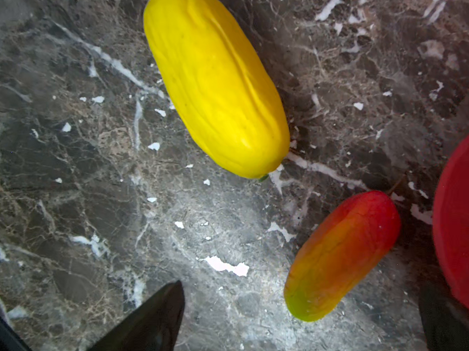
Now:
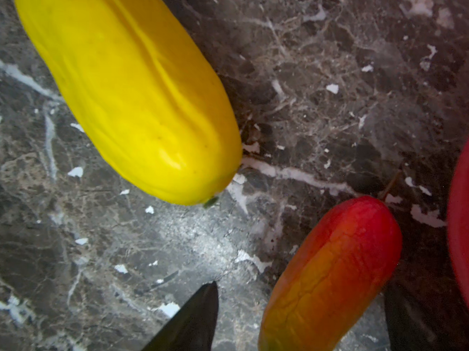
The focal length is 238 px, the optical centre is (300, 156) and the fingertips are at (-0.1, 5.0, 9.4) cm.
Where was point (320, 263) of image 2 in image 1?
[338, 232]
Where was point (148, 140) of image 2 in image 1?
[237, 128]
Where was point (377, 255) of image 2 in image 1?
[381, 232]
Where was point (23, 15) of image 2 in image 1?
[155, 34]
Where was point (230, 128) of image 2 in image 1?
[285, 127]
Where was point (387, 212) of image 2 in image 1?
[391, 203]
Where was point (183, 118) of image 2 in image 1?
[260, 116]
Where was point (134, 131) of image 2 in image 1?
[228, 121]
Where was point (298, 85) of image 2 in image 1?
[332, 100]
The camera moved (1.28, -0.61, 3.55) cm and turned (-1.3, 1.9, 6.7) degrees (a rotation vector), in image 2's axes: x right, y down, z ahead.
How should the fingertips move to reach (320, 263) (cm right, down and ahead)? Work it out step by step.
Match in image 1: (338, 232)
Lens distortion: small
Without the rotation = (338, 232) rotated by (1.3, -1.9, -6.7) degrees = (338, 221)
Disparity in y = 221 - 263 = -42 px
Pixels from centre = 221 - 156 = 65 px
Depth = (focal length * move down - pixels from centre * move ahead) / disparity = (238 * (-0.61) - 65 * 3.55) / (-42) = (-145.18 - 230.75) / (-42) = -375.93 / (-42) = 9.0 cm
Right of the camera: about 0.8 cm
Down from the camera: about 3.8 cm
Offset = (right, down, depth) - fingertips = (0.8, 3.8, 9.0) - (-0.1, 5.0, 9.4) = (0.9, -1.2, -0.4) cm
Between the fingers? maybe
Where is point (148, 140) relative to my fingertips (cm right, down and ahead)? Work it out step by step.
Match in image 1: (237, 128)
Lens distortion: small
Without the rotation = (237, 128) rotated by (1.3, -1.9, -6.7) degrees = (225, 130)
Disparity in x = 225 - 148 = 77 px
Pixels from centre = 225 - 300 = -75 px
Depth = (focal length * move right - pixels from centre * move ahead) / disparity = (238 * 1.28 - (-75) * 3.55) / 77 = (304.64 - (-266.25)) / 77 = 570.89 / 77 = 7.4 cm
Right of the camera = (x - centre x) * depth / focal length = (148 - 300) * 7.4 / 238 = -4.7 cm
Down from the camera = (y - centre y) * depth / focal length = (140 - 156) * 7.4 / 238 = -0.5 cm
Offset = (right, down, depth) - fingertips = (-4.7, -0.5, 7.4) - (-0.1, 5.0, 9.4) = (-4.6, -5.5, -2.0) cm
Between the fingers? no
